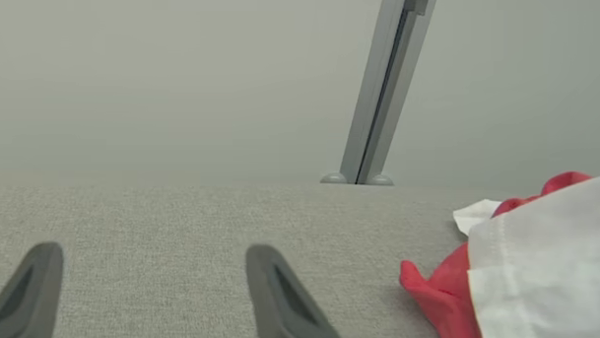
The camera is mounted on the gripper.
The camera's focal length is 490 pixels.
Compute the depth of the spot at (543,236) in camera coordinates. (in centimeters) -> 24.2 cm
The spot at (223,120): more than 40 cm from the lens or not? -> Yep
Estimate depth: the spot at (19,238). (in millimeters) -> 283 mm
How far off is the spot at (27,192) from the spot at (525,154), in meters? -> 0.712 m
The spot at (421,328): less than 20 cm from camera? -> Nope
